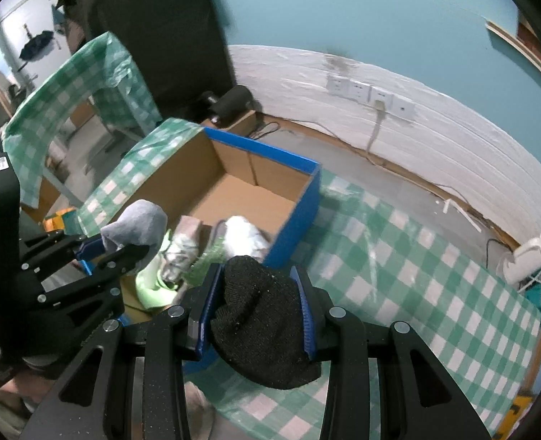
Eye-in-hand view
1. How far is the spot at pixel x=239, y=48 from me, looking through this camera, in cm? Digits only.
76.5
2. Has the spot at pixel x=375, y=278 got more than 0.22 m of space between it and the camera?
yep
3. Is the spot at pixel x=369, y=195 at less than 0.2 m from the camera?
nope
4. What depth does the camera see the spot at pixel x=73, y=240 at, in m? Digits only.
0.132
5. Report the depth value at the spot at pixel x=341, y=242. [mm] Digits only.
309
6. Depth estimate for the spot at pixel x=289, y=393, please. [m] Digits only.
0.224
